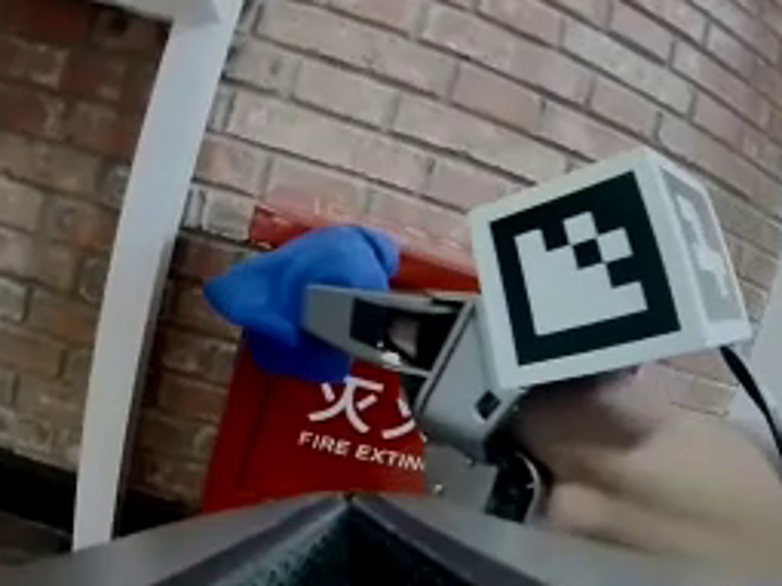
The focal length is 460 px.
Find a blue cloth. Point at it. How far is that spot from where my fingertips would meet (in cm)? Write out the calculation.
Where the fingertips would meet: at (381, 482), depth: about 11.0 cm
Blue cloth: at (259, 296), depth: about 26.3 cm
Ahead = object depth - fingertip depth = 26.3 - 11.0 = 15.3 cm
Right of the fingertips: about -6.0 cm
Down from the fingertips: about -3.8 cm
Straight-line distance = sqrt(ahead^2 + right^2 + down^2) = sqrt(15.3^2 + (-6.0)^2 + (-3.8)^2) = 16.9 cm
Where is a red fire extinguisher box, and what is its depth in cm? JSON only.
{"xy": [292, 437], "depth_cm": 33.0}
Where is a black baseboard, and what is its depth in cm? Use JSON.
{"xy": [38, 492], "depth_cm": 53.0}
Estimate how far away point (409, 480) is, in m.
0.347
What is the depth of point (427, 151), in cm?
54.0
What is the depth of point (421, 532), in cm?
8.7
